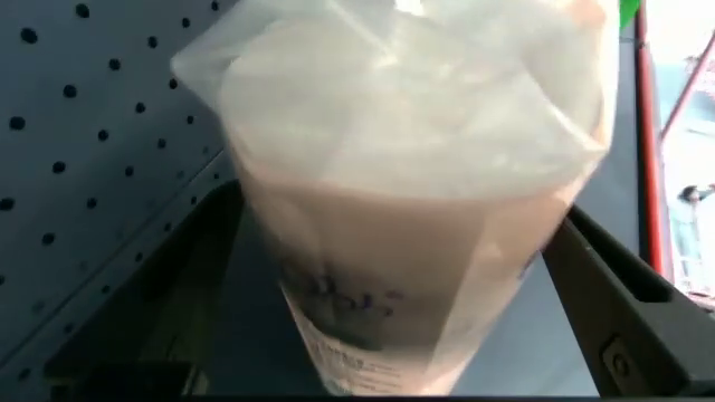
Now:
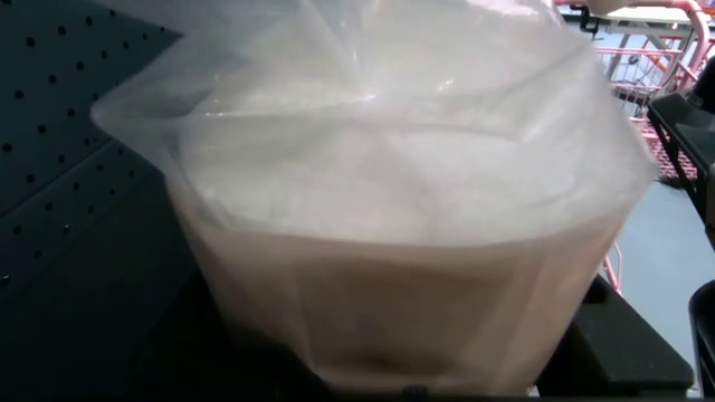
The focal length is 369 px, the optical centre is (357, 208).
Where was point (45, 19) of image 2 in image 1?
out of view
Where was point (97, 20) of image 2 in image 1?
out of view
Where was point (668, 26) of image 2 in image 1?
out of view
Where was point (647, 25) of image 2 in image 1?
out of view
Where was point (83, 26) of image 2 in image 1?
out of view
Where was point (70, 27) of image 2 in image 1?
out of view
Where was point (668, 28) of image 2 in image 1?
out of view
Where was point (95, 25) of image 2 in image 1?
out of view
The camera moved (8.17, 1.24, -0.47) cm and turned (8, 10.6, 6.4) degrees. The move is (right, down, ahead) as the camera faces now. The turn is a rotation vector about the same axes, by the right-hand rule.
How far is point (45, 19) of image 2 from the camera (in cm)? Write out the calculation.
Same point in image 1: out of view, so can't triangulate
Depth ≈ 27.8 cm
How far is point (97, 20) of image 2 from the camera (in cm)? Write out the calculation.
Same point in image 1: out of view, so can't triangulate
Depth ≈ 31.7 cm
